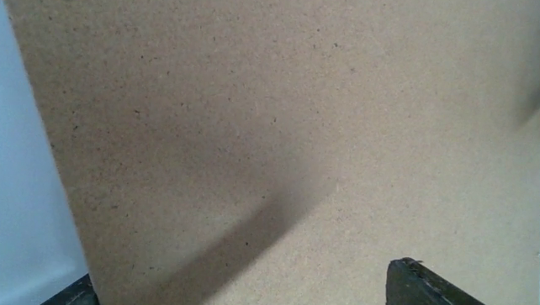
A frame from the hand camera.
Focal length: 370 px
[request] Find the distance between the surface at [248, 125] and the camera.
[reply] Its depth is about 4.4 in.
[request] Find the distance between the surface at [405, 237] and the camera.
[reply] Its depth is about 6.8 in.
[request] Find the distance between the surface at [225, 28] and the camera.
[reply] Its depth is about 4.1 in.
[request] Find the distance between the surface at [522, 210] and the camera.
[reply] Its depth is about 10.5 in.
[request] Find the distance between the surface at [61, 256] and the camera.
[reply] Its depth is about 3.8 in.
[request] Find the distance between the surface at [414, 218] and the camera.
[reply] Its depth is about 6.9 in.
